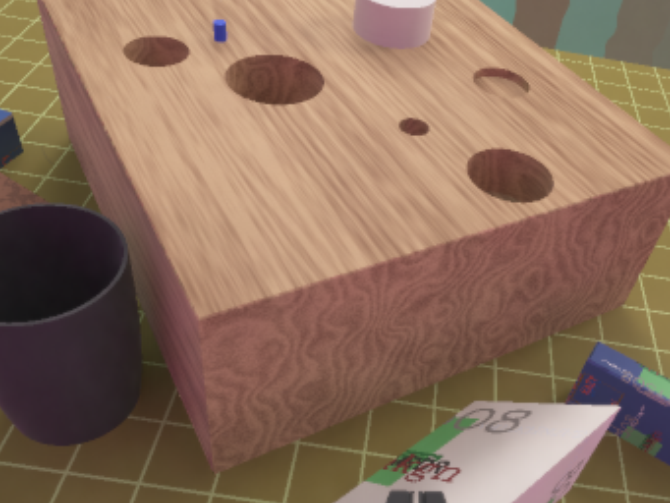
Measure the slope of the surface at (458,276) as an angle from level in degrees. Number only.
90

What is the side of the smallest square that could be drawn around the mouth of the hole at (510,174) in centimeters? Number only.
3.0

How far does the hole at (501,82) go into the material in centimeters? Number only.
0.4

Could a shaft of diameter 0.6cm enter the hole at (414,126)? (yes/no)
Yes

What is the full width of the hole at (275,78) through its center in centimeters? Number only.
3.7

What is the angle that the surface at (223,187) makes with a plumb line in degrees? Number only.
90

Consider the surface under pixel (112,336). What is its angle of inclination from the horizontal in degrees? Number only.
89

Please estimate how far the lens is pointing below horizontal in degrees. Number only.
43

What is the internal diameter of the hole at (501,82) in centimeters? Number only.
2.4

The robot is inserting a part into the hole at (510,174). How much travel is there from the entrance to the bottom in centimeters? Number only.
1.9

